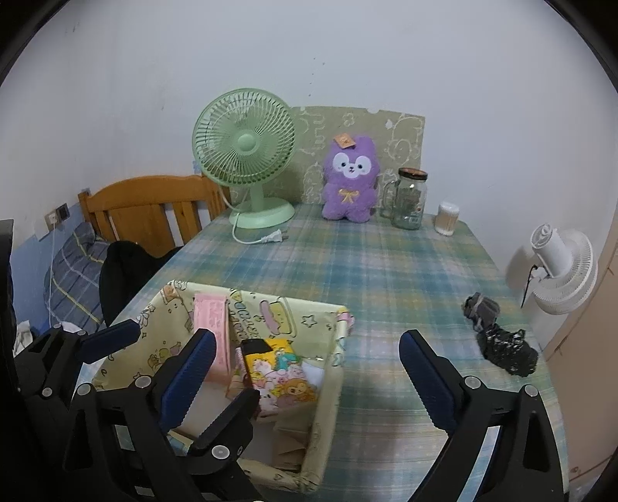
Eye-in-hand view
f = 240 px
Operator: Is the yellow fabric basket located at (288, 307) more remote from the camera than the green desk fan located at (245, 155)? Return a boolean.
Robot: False
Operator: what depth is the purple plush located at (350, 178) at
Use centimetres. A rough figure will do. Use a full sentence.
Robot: The camera sees the purple plush located at (350, 178) at a depth of 52 centimetres.
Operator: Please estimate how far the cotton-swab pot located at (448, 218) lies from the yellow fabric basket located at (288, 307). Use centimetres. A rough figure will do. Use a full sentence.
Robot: Measured point to point, the cotton-swab pot located at (448, 218) and the yellow fabric basket located at (288, 307) are 48 centimetres apart.
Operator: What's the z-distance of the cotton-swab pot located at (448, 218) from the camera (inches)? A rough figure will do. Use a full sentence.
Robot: From the viewpoint of this photo, the cotton-swab pot located at (448, 218) is 19 inches away.
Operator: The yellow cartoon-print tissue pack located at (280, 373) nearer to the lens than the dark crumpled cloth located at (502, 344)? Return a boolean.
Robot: True
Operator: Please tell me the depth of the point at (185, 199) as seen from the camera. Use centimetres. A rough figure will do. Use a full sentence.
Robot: The camera is separated from the point at (185, 199) by 70 centimetres.
